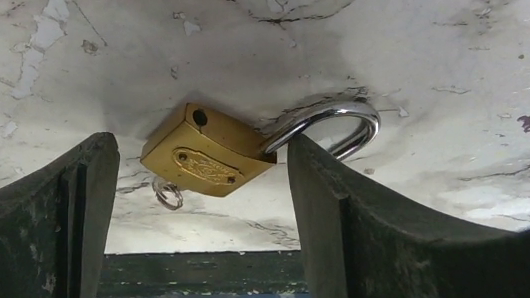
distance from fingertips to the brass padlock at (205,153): 0.7 cm.
